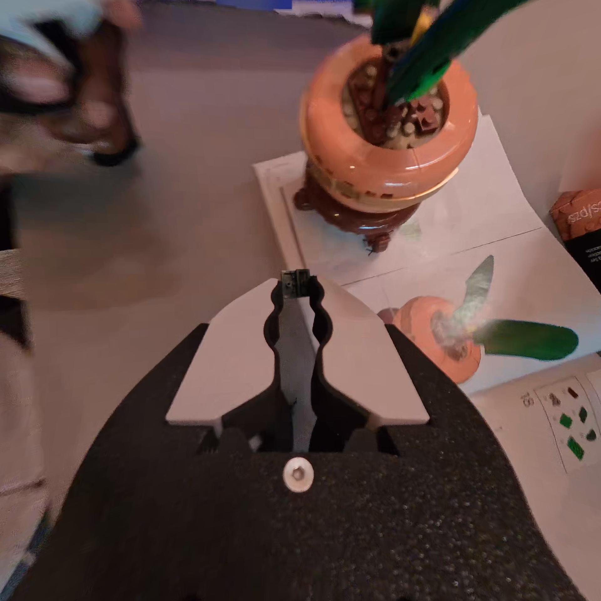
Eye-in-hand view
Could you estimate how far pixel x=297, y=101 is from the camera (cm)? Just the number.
19.3
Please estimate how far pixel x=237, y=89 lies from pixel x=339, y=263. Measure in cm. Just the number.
15.7
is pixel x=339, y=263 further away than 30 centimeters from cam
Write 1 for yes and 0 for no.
0
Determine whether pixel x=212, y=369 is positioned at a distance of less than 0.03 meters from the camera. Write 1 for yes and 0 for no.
0
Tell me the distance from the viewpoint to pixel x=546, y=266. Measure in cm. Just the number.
16.3
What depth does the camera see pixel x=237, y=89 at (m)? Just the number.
0.194
